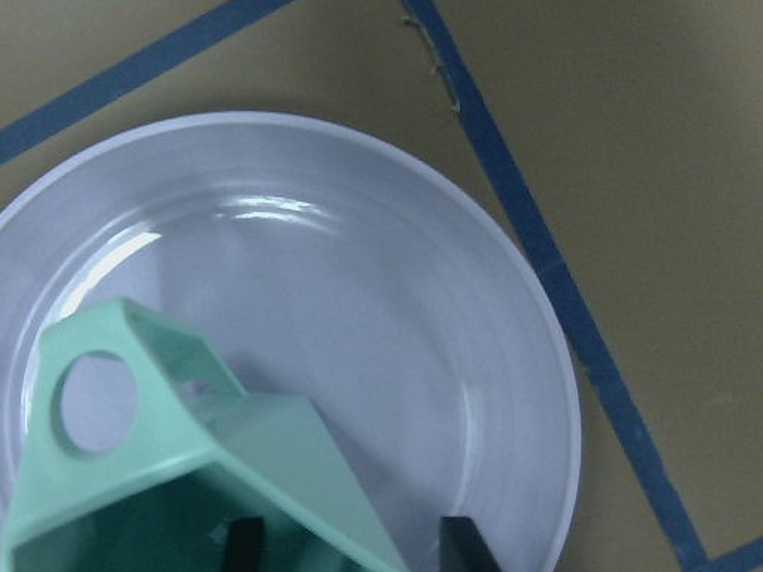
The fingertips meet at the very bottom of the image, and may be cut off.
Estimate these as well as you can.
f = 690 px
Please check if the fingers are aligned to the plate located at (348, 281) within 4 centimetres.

nope

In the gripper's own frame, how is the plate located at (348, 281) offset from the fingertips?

right: 0.3 centimetres, then up: 5.9 centimetres, then forward: 6.9 centimetres

